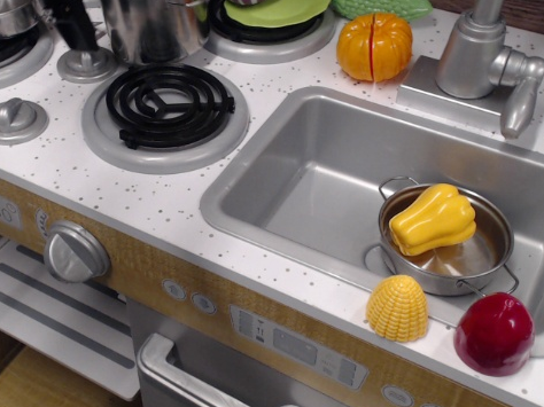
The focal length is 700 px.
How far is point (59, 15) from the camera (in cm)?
52.8
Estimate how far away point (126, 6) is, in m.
0.592
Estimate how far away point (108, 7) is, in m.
0.602
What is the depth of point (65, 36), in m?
0.559
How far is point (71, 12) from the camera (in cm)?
52.9
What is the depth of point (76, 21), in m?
0.535
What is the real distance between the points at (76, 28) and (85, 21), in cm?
1.4
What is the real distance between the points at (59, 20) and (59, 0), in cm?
1.4
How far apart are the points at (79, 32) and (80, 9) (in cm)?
1.8
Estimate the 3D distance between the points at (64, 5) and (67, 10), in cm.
0.5
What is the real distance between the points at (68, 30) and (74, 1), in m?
0.035
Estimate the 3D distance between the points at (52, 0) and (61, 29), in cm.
3.3
